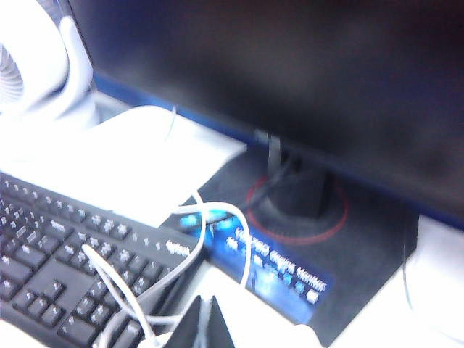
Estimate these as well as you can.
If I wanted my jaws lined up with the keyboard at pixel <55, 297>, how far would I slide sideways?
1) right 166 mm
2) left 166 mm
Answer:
2
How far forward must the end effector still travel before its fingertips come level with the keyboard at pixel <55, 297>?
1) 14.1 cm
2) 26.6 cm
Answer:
1
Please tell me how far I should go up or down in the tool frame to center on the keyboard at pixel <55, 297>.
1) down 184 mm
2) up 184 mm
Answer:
1
